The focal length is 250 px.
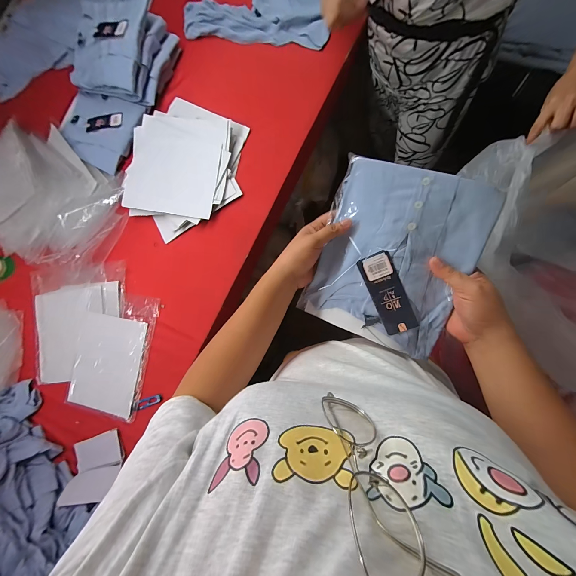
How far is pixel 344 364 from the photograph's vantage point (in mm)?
338

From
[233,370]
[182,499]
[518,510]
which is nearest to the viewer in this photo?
[518,510]

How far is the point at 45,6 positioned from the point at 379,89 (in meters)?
1.09

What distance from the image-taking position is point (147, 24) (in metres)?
0.66

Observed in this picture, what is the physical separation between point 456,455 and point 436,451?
0.01 metres

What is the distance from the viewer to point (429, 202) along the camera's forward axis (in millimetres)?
343

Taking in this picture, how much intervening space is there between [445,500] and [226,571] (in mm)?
139

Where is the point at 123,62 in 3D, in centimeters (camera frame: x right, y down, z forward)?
(-42.5, -58.6, 65.0)

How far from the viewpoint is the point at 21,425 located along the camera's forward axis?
71.3 cm

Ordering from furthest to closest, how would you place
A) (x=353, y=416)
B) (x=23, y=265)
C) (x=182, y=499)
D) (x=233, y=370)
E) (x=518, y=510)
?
(x=23, y=265)
(x=233, y=370)
(x=353, y=416)
(x=182, y=499)
(x=518, y=510)

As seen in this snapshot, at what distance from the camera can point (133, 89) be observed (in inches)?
26.71

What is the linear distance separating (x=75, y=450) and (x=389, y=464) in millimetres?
877

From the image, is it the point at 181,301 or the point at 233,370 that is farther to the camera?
the point at 181,301

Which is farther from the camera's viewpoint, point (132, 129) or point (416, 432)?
point (132, 129)

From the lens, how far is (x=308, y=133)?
65.9 centimetres

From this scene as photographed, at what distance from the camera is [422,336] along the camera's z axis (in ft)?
1.23

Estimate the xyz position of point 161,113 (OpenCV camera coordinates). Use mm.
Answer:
(-363, -505, 723)

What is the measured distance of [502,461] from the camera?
0.18 metres

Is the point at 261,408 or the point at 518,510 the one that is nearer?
the point at 518,510

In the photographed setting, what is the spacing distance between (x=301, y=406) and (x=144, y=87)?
0.91m

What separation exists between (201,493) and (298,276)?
0.28 meters

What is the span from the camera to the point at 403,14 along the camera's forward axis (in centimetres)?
50.4

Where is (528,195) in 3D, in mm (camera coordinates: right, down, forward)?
(640, -246, 664)
